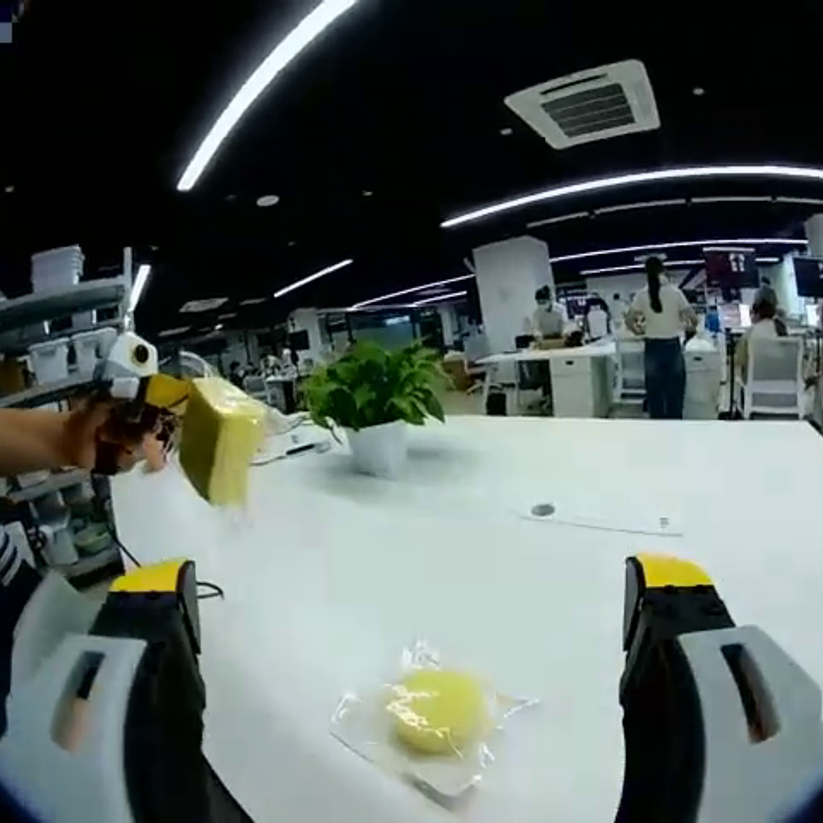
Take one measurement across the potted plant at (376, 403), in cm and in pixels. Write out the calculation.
Actual size ≈ 28.8 cm
Edges: (346, 431), (433, 353)
Apparent size = √((433 - 346)² + (431 - 353)²) = 117 px
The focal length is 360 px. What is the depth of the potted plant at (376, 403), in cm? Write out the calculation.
Distance from the camera = focal length · actual size / apparent size = 360 · 28.8 / 117 = 88.6 cm
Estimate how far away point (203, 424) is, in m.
0.24
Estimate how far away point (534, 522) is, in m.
0.54
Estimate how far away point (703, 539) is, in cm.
36.0
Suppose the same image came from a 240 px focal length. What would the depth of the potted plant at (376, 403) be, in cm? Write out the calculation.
Distance from the camera = focal length · actual size / apparent size = 240 · 28.8 / 117 = 59.1 cm
